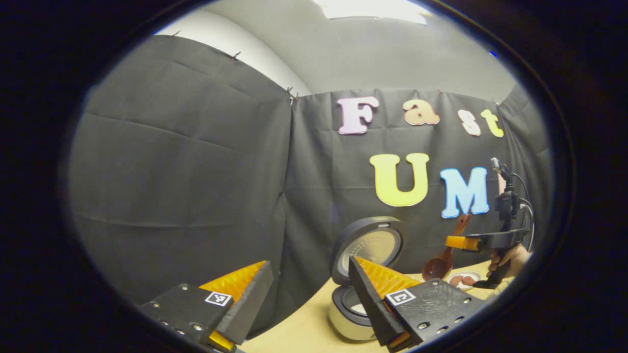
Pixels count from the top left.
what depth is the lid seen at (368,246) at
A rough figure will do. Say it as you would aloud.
forty-four centimetres
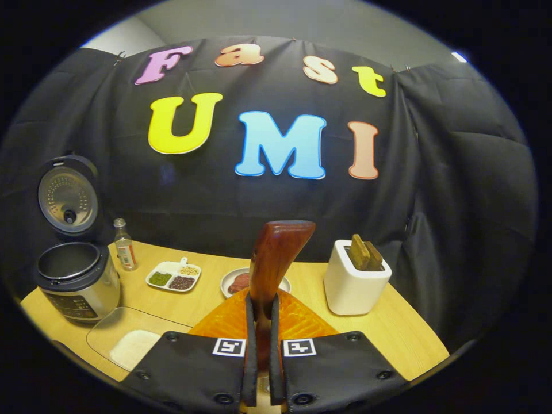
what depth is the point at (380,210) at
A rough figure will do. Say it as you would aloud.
seventy-seven centimetres
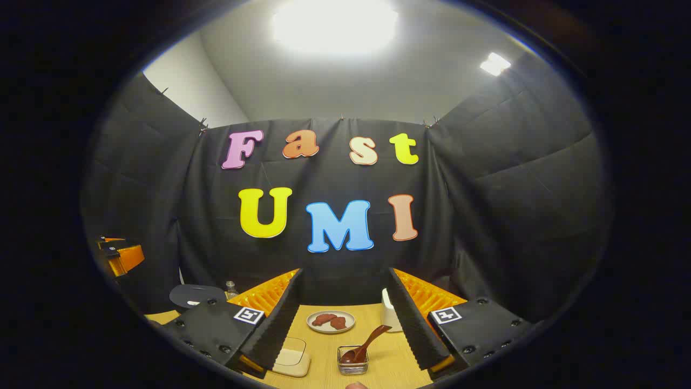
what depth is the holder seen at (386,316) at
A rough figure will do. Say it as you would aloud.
forty-five centimetres
